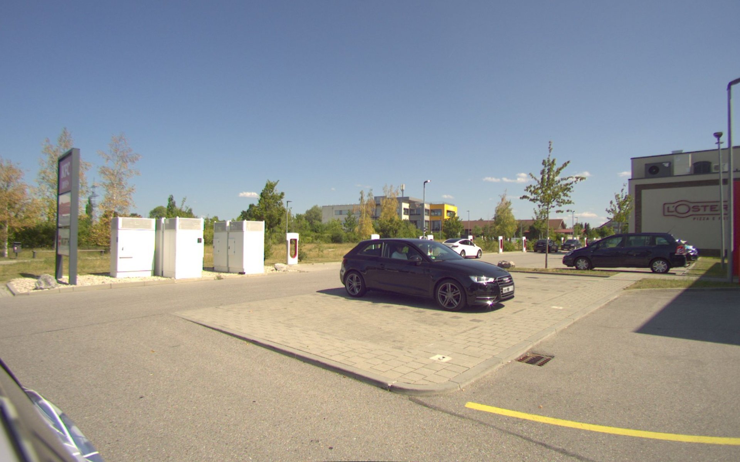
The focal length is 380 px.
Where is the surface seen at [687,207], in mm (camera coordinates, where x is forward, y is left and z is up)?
(33371, -28062, 1889)

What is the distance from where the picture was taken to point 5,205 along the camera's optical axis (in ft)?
79.1

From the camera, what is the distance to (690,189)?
1310 inches

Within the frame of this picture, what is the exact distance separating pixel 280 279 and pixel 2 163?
23.1 metres

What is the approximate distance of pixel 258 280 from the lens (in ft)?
48.4

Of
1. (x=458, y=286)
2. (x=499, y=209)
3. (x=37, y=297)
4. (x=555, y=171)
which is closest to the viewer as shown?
(x=458, y=286)

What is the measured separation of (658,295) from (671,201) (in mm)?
31696

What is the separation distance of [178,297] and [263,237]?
7471 millimetres

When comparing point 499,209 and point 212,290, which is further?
point 499,209

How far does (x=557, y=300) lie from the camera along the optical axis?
27.7 feet

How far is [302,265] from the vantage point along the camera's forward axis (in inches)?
866

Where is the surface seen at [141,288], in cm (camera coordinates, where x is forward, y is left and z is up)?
(1267, 735, -189)

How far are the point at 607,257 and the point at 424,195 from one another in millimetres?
16369

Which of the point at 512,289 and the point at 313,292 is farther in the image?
the point at 313,292

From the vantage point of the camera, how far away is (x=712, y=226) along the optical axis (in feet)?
106

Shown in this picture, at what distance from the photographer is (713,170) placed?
3479 centimetres

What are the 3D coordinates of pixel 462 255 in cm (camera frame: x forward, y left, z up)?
(908, -232, -60)

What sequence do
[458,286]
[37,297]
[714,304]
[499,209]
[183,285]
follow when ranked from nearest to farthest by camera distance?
[458,286] < [714,304] < [37,297] < [183,285] < [499,209]

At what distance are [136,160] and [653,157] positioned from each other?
47216 mm

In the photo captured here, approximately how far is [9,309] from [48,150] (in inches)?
1038

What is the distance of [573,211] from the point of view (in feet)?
51.6

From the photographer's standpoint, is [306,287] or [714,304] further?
[306,287]

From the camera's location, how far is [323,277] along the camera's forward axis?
15.2 metres
